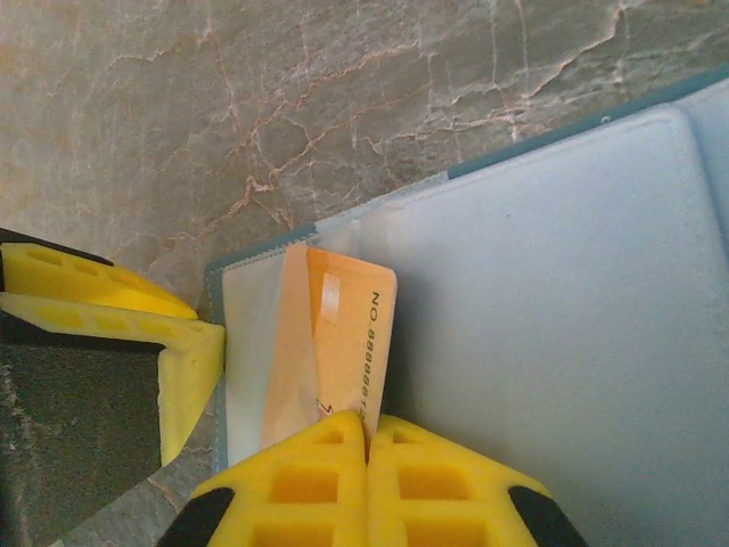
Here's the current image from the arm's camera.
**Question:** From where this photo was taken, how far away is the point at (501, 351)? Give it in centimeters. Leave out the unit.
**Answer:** 8.5

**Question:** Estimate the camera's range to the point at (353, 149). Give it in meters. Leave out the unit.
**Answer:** 0.112

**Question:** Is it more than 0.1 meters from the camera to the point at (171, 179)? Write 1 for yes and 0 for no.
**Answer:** 1

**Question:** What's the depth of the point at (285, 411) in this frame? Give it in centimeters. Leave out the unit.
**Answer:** 12.1

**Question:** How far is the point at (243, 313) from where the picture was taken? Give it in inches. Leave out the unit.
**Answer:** 5.6

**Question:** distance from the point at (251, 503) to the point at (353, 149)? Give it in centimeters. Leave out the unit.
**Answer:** 8.2

